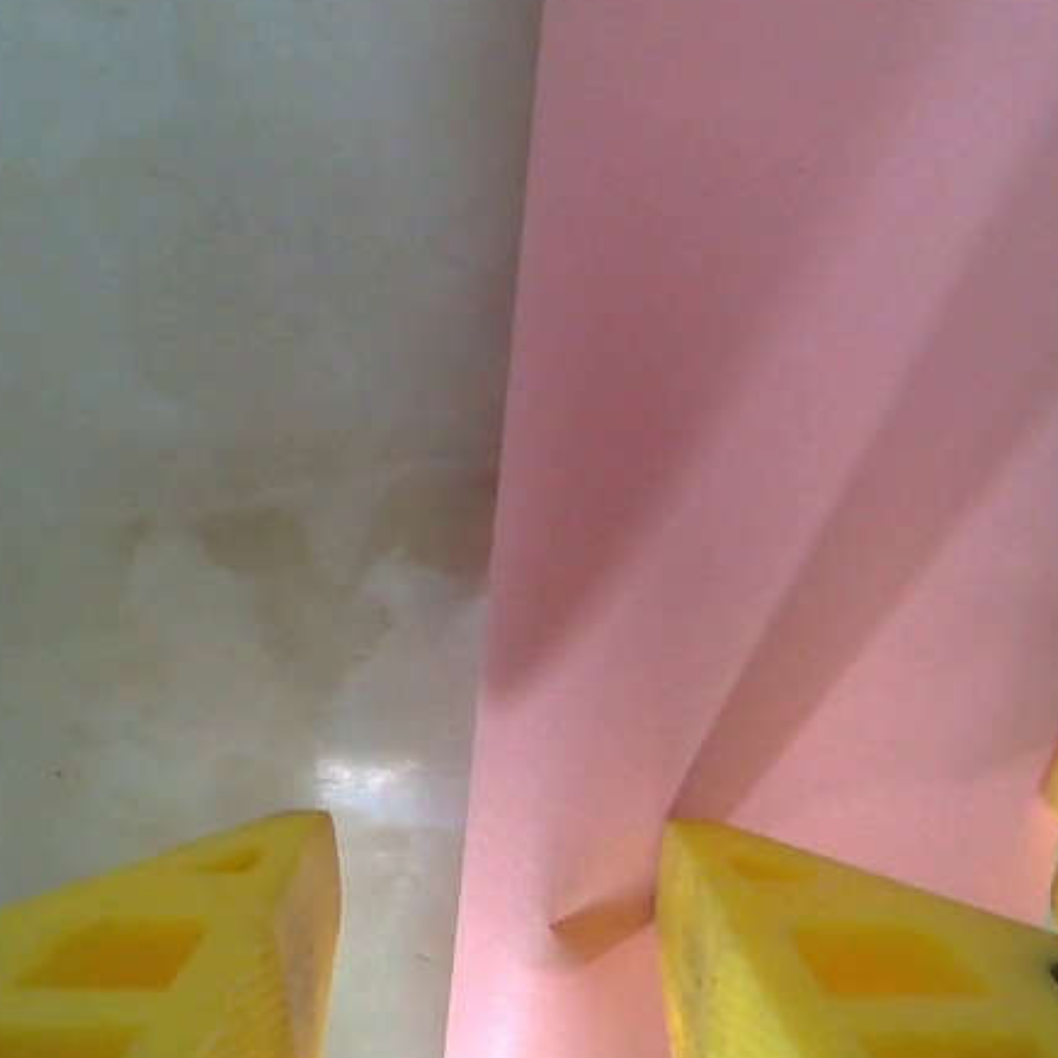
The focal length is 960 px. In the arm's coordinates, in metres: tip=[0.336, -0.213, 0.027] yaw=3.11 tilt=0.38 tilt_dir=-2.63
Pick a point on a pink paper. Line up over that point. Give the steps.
Pink paper: at (903, 205)
Spot straight below the gripper: (462, 799)
Error right in the picture ≈ 0.048 m
Error up in the picture ≈ 0.064 m
Picture right, in the arm's axes = (cos(yaw), sin(yaw)) = (cos(3.11), sin(3.11)) = (-1.000, 0.032)
Picture up, in the arm's axes = (-sin(yaw), cos(yaw)) = (-0.032, -1.000)
Move = error right × picture right + error up × picture up = 0.048 × (-1.000, 0.032) + 0.064 × (-0.032, -1.000) = (-0.050, -0.062) m
Target = tip + move = (0.336, -0.213) + (-0.050, -0.062) = (0.286, -0.275) m
Distance to move = √((-0.050)² + (-0.062)²) = 0.080 m
Lined up already (within 0.02 m)? 0.080 ≥ 0.02, so no
